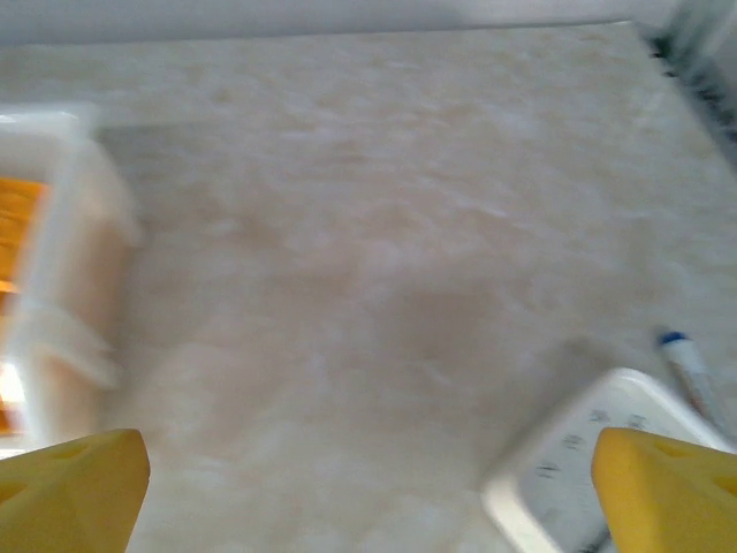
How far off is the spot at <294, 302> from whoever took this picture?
about 260 millimetres
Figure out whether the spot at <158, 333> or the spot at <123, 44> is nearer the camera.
the spot at <158, 333>
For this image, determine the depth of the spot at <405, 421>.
about 226 millimetres
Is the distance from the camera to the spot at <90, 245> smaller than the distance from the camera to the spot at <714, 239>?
yes
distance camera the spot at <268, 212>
about 295 millimetres
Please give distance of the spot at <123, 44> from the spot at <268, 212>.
about 242 millimetres
